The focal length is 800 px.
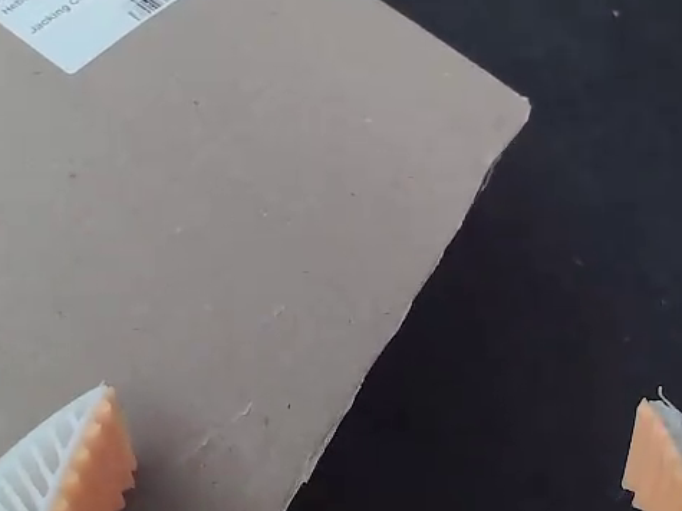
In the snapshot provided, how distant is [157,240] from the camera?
0.167 metres

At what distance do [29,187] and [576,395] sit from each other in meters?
0.188

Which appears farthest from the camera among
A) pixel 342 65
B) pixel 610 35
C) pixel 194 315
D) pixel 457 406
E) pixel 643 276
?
pixel 610 35

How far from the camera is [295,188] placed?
18.5cm

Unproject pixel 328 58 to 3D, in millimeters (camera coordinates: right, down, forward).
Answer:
(-4, -55, 213)

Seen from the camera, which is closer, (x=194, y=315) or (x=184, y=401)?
(x=194, y=315)

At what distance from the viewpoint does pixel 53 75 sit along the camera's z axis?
0.182m

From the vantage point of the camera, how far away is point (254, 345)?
163 millimetres

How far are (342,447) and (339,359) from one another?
0.066 m

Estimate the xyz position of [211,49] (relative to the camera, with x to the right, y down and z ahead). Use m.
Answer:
(-0.035, -0.055, 0.202)

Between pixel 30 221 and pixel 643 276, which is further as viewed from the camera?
pixel 643 276

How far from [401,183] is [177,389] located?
0.245ft

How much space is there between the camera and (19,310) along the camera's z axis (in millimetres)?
183

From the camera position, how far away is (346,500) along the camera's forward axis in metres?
0.213

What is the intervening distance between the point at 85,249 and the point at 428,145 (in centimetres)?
9.3

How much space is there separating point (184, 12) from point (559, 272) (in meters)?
0.166

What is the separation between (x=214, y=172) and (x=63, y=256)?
0.132 ft

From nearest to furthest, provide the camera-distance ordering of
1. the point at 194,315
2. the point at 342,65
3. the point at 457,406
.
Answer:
1. the point at 194,315
2. the point at 342,65
3. the point at 457,406

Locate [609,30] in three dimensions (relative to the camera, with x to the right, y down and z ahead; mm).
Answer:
(146, -126, 401)

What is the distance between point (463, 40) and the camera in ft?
1.137

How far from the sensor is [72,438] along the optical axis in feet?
0.481

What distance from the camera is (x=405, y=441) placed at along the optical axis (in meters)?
0.229

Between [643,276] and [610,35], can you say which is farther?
[610,35]
